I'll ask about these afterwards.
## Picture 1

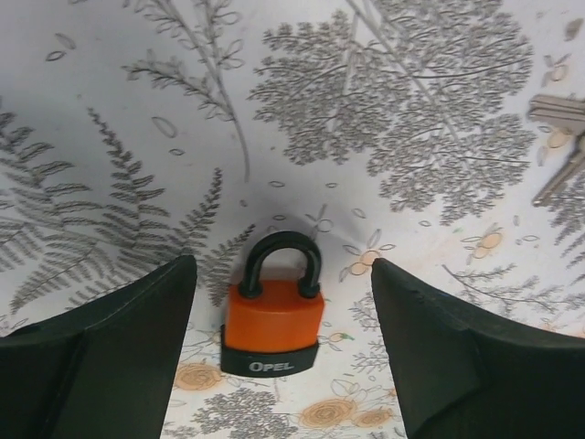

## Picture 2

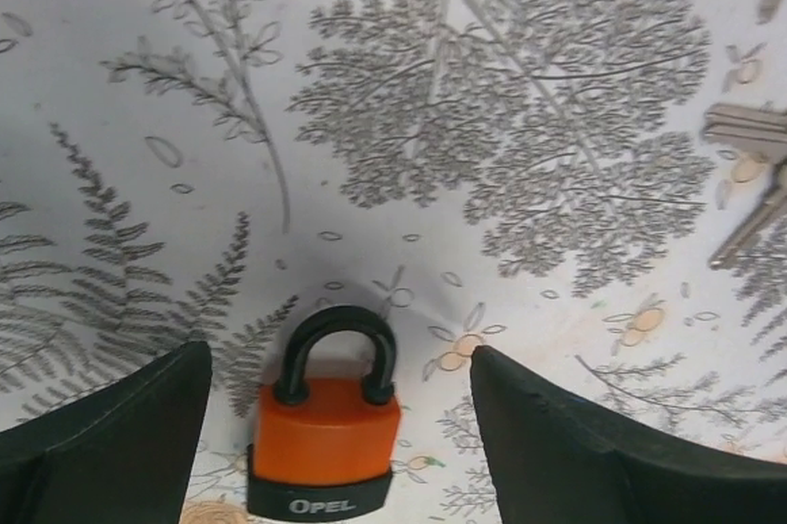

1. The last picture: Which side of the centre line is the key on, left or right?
Right.
